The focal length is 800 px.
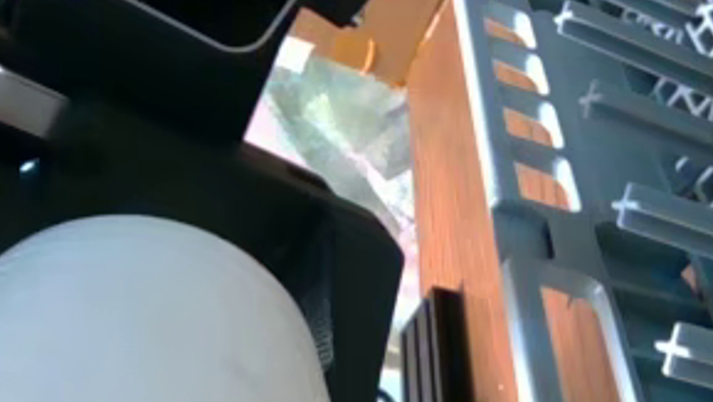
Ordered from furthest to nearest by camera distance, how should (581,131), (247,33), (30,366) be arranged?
(581,131)
(247,33)
(30,366)

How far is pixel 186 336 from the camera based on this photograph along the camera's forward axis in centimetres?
9.9

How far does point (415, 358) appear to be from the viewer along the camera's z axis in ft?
1.762

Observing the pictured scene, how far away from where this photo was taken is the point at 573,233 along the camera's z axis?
302 millimetres

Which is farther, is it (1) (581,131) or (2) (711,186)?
(1) (581,131)

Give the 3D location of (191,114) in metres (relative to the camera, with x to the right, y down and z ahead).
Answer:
(-0.033, -0.017, 0.161)

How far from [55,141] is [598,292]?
0.648 ft

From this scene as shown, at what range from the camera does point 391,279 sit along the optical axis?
0.163m

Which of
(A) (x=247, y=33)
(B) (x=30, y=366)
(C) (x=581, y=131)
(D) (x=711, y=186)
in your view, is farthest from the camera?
(C) (x=581, y=131)

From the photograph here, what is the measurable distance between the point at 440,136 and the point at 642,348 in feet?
1.423

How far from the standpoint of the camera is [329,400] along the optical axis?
0.127m

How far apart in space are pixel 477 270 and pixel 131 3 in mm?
420

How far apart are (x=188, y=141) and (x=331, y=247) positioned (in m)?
0.035

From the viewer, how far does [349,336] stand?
145mm

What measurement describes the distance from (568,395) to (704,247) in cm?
6.6

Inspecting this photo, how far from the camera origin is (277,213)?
0.537 ft

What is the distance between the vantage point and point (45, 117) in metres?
0.152

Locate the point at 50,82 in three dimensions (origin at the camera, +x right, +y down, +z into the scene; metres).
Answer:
(-0.057, -0.022, 0.154)

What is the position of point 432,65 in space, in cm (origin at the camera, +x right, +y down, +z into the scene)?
(7.4, -12.7, 78.1)

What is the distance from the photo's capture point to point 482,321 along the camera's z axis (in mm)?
511

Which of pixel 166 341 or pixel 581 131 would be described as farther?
pixel 581 131

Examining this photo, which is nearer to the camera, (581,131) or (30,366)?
(30,366)

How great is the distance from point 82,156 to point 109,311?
0.059 m
